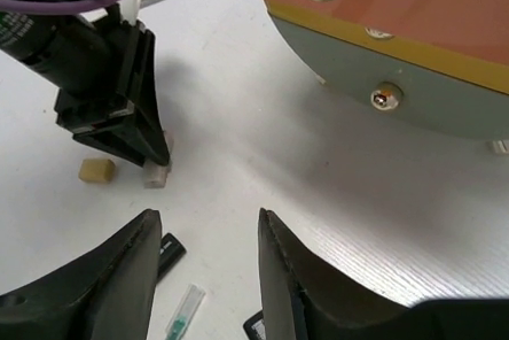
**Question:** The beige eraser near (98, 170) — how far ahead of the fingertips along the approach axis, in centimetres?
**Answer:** 21 centimetres

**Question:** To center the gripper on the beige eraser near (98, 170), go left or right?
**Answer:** left

